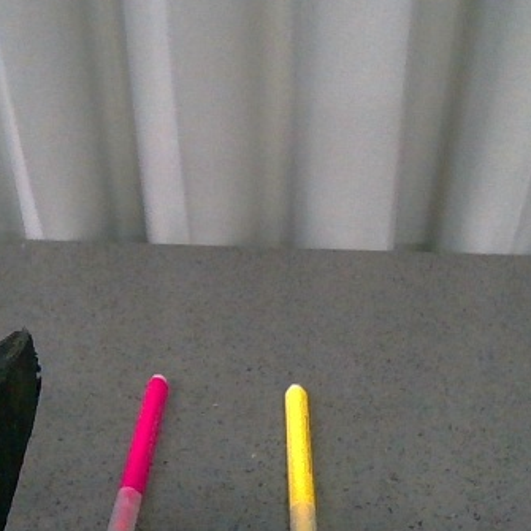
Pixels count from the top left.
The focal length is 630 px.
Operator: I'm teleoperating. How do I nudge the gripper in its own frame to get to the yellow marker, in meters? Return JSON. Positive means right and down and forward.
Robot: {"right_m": 0.034, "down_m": 0.272, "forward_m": 0.245}
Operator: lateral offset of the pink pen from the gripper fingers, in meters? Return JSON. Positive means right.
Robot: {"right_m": -0.070}
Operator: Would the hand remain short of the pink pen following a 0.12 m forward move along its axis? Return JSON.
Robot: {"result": true}
